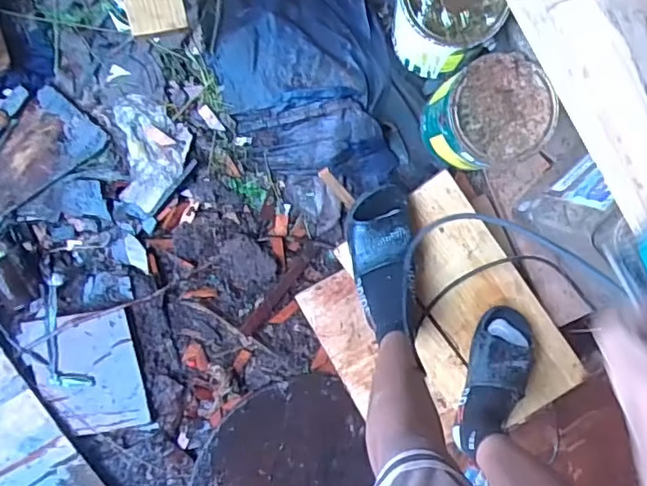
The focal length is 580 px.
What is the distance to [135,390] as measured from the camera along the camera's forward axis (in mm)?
1066

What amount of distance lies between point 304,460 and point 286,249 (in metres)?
0.413

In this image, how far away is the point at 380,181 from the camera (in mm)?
1020

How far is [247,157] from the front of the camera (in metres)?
1.014

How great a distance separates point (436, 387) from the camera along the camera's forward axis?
1099 millimetres

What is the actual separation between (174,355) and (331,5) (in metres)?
0.674

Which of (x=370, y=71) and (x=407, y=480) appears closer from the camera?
(x=407, y=480)

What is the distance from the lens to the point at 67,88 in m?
1.002

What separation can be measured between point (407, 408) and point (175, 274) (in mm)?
531

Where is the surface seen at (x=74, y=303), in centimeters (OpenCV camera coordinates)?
(-43.7, 10.6, 105.4)

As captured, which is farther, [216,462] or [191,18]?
[216,462]

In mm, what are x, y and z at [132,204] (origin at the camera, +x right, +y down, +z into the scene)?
(-329, -67, 1028)

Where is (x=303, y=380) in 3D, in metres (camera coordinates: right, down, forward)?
(-0.037, 0.263, 1.118)

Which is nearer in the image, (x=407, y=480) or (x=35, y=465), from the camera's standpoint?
(x=407, y=480)

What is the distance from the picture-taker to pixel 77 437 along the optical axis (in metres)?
1.091

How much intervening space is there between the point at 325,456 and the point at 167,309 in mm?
413

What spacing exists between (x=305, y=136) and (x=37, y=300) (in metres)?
0.559

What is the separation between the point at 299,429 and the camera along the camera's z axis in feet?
3.686

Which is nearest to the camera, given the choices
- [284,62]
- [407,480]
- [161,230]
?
[407,480]

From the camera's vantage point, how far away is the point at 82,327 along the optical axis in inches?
40.84

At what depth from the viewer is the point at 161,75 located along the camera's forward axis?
39.05 inches

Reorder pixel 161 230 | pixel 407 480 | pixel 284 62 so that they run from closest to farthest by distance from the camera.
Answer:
pixel 407 480 → pixel 284 62 → pixel 161 230

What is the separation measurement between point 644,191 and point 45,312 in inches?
39.57
